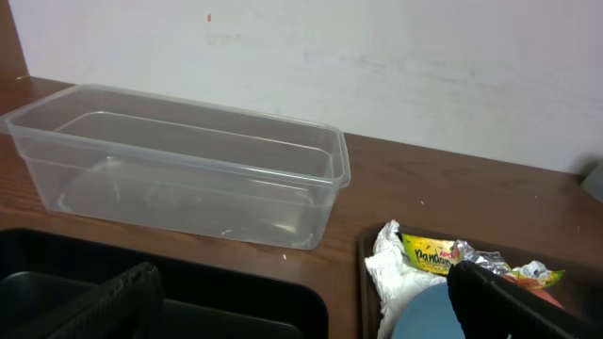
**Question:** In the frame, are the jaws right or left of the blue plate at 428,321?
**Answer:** left

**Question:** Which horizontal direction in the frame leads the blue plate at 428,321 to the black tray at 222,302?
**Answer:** left

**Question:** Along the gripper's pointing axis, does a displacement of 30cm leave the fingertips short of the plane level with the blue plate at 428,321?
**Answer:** no

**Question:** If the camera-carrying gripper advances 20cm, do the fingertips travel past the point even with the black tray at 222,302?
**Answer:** yes

